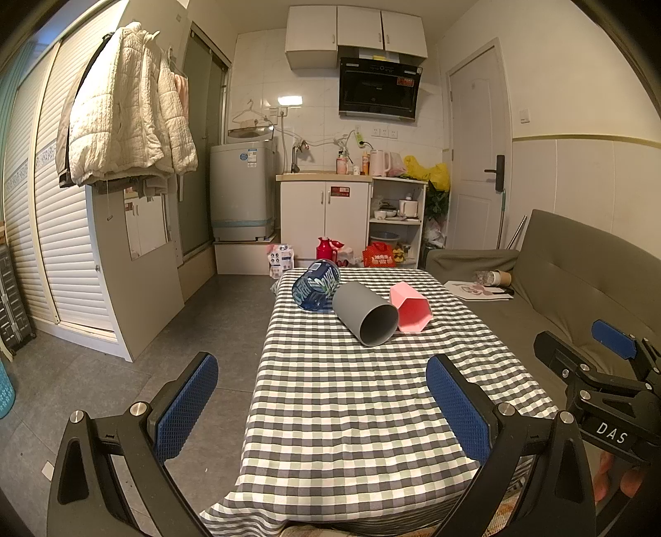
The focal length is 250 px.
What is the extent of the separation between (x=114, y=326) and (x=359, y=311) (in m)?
1.124

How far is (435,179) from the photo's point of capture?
6.313ft

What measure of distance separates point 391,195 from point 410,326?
1912 millimetres

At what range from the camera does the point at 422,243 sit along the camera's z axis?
2.192m

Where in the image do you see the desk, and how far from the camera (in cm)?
[355, 413], 25.0 cm

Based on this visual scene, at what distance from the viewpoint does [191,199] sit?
1.584 metres

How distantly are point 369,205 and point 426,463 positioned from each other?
1.932 m

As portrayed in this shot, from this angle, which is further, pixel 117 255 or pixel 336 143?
pixel 336 143

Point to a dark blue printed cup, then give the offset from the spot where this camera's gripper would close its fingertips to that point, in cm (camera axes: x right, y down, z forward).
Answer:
(315, 287), offset (-1.1, -2.7, 31.8)

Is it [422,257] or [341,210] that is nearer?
[341,210]

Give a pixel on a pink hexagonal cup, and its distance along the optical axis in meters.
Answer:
(410, 307), 0.398 meters

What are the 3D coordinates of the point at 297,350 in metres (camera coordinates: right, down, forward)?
(-0.034, 0.096, 0.354)

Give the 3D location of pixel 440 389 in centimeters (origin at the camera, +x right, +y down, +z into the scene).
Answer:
(5.1, 4.6, 9.3)

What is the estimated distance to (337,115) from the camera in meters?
1.979

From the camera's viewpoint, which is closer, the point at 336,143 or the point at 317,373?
the point at 317,373

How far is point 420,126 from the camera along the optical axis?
1969mm

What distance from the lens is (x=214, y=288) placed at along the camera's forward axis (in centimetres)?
176.2

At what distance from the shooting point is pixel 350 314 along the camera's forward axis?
368 millimetres

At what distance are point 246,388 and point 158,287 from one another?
773 mm

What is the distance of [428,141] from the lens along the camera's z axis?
2.019 m

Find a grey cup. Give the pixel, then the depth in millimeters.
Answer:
[364, 312], 342 millimeters

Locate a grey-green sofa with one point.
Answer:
[578,289]
